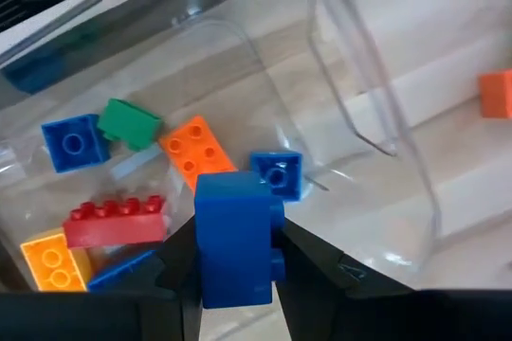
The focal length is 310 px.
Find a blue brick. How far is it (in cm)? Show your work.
Position in the image: (233, 235)
Endpoints: (197, 242), (272, 237)
Span in pixels = sqrt((272 - 197)^2 + (242 - 237)^2) = 75 px
Physical span ≈ 2.0 cm
Distance from the camera = focal length * physical span / span in pixels = 310 * 2.0 / 75 = 8.3 cm
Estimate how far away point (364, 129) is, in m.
0.224
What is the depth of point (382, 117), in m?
0.222
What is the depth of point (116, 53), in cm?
20.9
